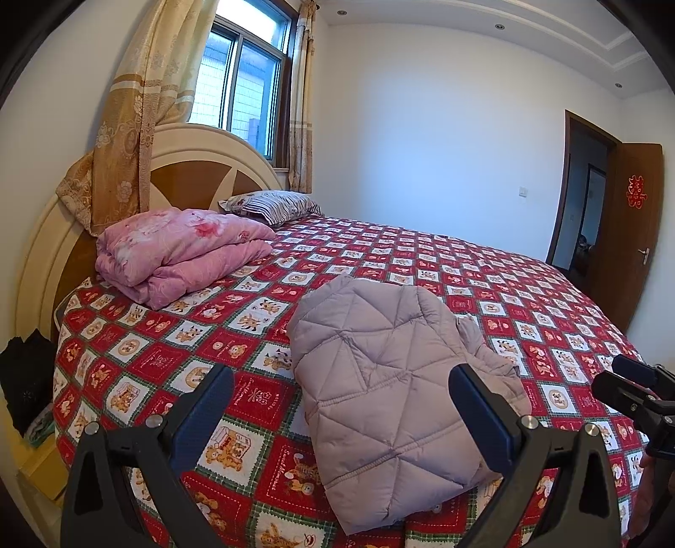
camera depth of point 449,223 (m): 2.18
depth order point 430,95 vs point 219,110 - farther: point 430,95
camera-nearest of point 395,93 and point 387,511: point 387,511
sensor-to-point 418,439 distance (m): 0.20
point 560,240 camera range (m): 3.02
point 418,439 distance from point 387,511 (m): 0.07
